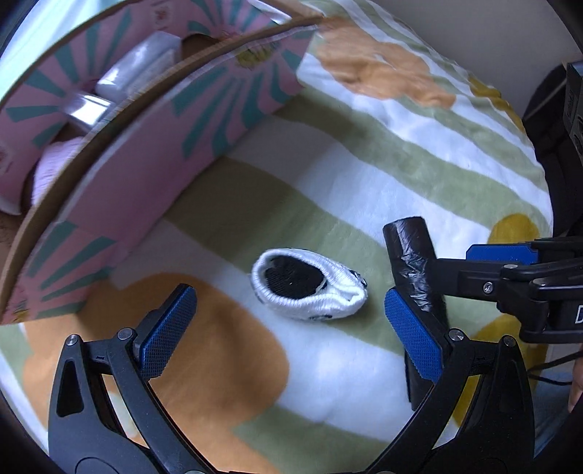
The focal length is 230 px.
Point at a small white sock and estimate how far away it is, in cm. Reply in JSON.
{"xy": [310, 288], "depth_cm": 11.4}
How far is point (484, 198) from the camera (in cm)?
18.7
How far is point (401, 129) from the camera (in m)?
0.235
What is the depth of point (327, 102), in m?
0.227
